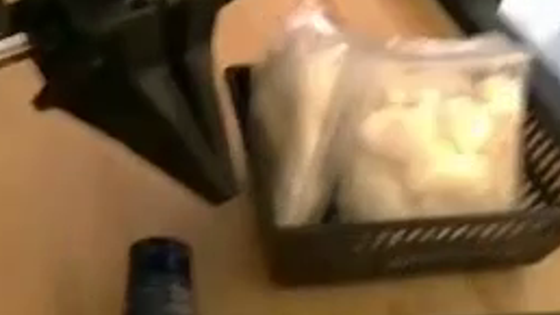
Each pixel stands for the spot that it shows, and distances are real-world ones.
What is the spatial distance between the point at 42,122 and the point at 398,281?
0.208 metres

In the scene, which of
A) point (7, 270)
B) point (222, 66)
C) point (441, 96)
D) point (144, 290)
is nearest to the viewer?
point (144, 290)

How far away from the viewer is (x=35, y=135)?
37.6 cm

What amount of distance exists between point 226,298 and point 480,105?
144 mm

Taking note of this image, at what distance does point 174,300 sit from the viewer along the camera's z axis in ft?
0.911

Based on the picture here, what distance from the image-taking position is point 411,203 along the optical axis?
32.3 centimetres

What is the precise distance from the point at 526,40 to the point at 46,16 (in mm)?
343

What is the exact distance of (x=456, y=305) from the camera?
1.085 feet

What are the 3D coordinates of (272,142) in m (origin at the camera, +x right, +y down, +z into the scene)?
(-0.004, -0.006, 0.322)

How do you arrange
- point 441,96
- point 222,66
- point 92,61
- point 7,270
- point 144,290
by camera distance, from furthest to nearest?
1. point 222,66
2. point 441,96
3. point 7,270
4. point 144,290
5. point 92,61

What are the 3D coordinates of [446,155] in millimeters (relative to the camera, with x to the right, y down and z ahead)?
(72, 0, 328)

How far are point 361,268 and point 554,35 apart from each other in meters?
2.162

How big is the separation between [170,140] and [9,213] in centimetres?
12.2

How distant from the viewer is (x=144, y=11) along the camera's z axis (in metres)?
0.243

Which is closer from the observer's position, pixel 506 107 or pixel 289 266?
pixel 289 266

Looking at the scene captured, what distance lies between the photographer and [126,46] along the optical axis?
24.1 centimetres

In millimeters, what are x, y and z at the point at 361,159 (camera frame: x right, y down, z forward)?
(35, 2, 324)

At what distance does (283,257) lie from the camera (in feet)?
0.979

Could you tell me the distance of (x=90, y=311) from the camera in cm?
29.5

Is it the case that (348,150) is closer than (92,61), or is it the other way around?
(92,61)

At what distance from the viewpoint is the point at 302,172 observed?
31.2 cm

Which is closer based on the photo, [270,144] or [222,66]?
[270,144]

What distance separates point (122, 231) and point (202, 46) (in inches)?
4.36
